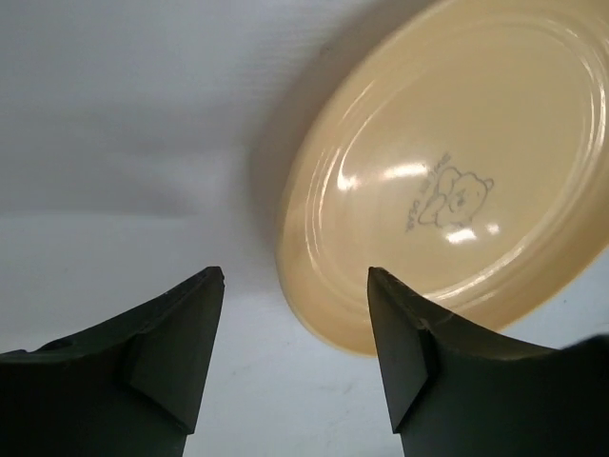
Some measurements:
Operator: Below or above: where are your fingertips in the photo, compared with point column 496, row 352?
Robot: Above.
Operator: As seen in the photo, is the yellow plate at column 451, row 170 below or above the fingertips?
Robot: Above.
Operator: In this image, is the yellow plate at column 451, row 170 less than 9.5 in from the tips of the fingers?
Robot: Yes.
